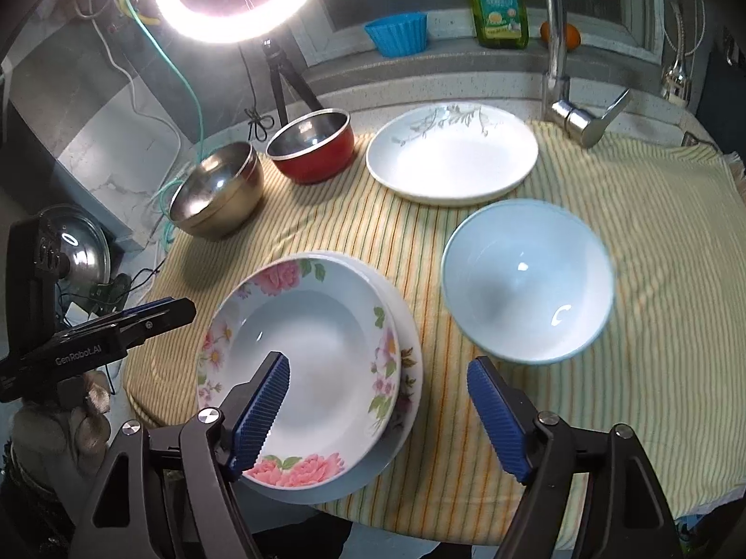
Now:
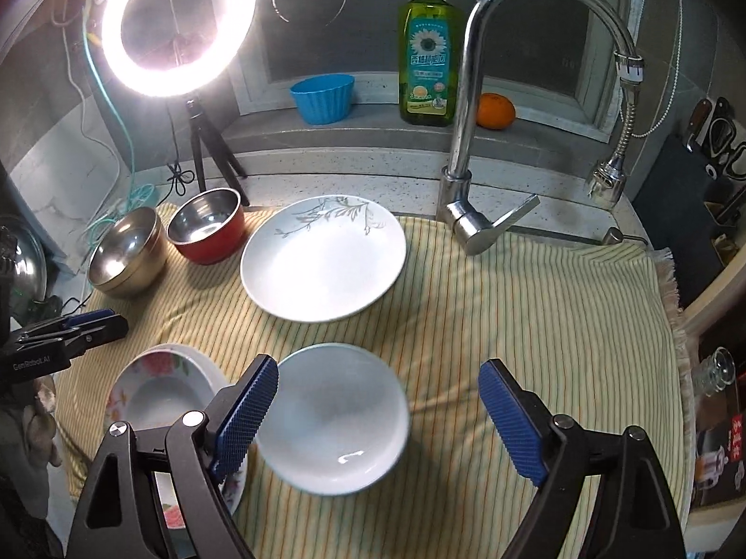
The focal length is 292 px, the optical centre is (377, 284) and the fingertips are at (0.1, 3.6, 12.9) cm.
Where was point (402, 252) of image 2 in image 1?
[531, 138]
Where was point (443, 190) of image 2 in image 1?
[547, 92]
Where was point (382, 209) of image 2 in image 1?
[496, 111]
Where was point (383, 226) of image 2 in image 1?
[502, 124]
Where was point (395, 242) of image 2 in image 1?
[521, 132]
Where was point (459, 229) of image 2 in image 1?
[570, 124]
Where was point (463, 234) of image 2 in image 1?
[575, 128]
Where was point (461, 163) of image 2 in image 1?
[561, 66]
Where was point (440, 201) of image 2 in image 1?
[543, 105]
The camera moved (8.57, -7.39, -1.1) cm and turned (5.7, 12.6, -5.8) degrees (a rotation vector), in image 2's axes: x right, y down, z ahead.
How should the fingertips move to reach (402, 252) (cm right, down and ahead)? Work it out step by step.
Same point in image 1: (531, 138)
Lens distortion: too large to triangulate
Depth by eye ≈ 29.0 cm
Right of the camera = (x - centre x) · depth / focal length = (402 - 377) · 29.0 / 292 = 2.5 cm
Down from the camera = (y - centre y) · depth / focal length = (252 - 284) · 29.0 / 292 = -3.2 cm
Offset = (right, down, depth) - fingertips = (2.5, -3.2, 29.0) - (0.1, 3.6, 12.9) = (2.4, -6.8, 16.1) cm
If I closed now, would that point be between the fingertips? no
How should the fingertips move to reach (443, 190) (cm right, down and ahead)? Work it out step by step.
Same point in image 1: (547, 92)
Lens distortion: too large to triangulate
Depth by eye ≈ 31.5 cm
Right of the camera ≈ 7.5 cm
Down from the camera ≈ -10.7 cm
Offset = (right, down, depth) - fingertips = (7.5, -10.7, 31.5) - (0.1, 3.6, 12.9) = (7.4, -14.3, 18.6) cm
If I closed now, would that point be between the fingertips? no
